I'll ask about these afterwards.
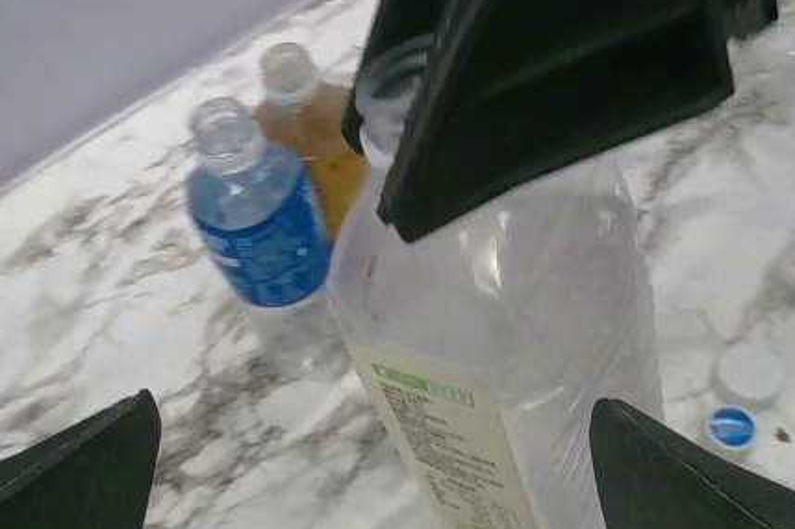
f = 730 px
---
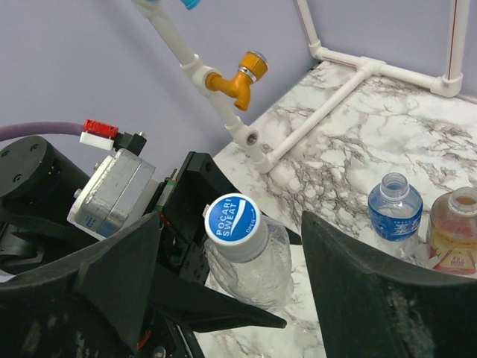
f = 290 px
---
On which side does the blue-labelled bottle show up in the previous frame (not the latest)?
Left.
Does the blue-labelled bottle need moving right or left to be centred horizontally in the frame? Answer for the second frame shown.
Left.
